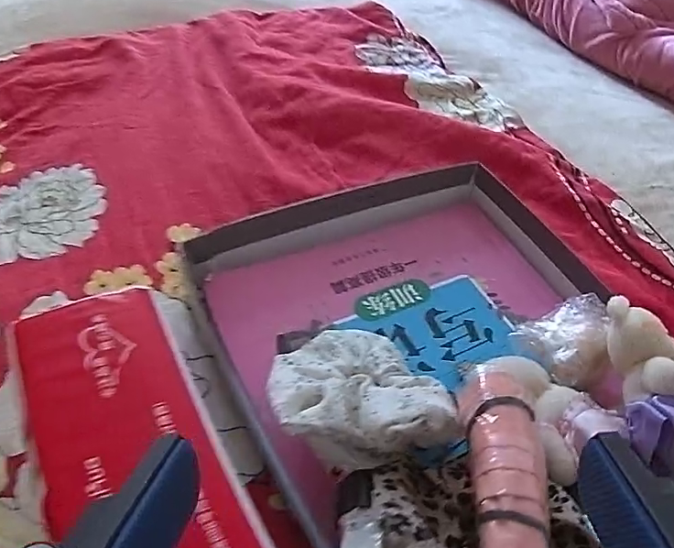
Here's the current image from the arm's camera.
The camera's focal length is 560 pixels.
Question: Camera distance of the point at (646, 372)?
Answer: 231 mm

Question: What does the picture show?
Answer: A shallow box holding booklets, fabric items and a pinkish roll sits on red floral cloth beside a red package, with two dark gripper fingers at the bottom edge.

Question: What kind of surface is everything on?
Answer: Fabric bedding, likely a bed

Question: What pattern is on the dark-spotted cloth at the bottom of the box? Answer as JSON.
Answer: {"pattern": "leopard print"}

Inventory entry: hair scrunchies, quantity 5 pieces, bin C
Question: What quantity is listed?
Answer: 5 pieces

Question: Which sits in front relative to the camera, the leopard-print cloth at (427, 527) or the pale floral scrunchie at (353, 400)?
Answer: the leopard-print cloth

